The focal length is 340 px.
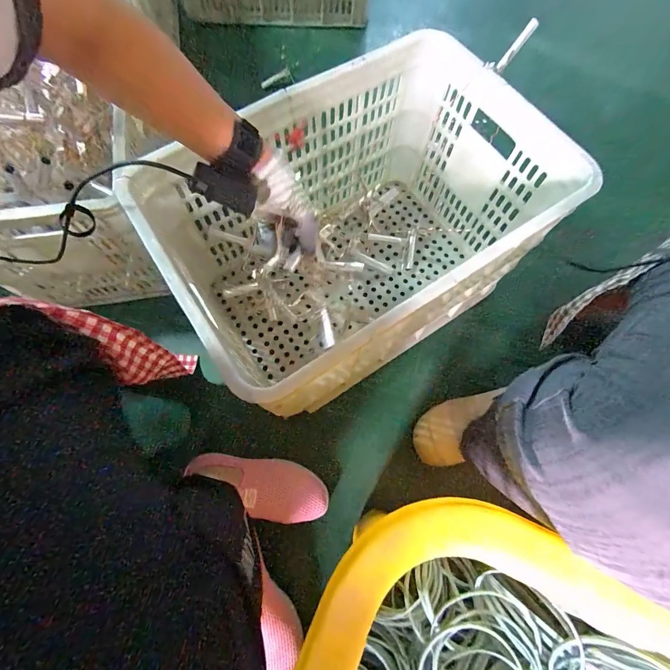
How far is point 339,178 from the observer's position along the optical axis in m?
0.677

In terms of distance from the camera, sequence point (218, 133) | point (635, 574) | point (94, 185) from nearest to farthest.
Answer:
point (635, 574) → point (218, 133) → point (94, 185)

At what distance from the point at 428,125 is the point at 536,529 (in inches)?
25.90

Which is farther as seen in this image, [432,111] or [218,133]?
[432,111]

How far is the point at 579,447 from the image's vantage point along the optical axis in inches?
7.02

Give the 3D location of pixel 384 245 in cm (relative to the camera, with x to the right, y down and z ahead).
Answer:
(10.1, -18.1, 70.1)

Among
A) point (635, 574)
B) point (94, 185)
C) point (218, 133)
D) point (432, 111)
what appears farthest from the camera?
point (432, 111)

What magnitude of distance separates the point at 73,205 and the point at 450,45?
566 millimetres

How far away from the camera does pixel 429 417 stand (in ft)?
1.922

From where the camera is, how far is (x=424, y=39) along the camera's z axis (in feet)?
1.700

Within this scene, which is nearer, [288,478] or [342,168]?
[288,478]

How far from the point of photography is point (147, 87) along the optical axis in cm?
31.9

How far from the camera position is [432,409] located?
0.603 meters

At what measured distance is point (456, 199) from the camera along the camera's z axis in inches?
26.02

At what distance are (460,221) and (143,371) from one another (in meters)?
0.620

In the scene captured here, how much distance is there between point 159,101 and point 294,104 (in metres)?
0.217

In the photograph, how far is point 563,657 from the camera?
1.145ft

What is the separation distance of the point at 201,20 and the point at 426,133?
0.803 meters

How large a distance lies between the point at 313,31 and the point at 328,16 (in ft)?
0.263

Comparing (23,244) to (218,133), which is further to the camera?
(23,244)

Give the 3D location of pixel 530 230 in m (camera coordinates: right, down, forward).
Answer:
(0.225, -0.119, 0.401)

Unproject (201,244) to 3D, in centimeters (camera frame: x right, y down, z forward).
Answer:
(-22.9, -15.3, 58.3)

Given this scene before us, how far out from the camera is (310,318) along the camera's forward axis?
639mm
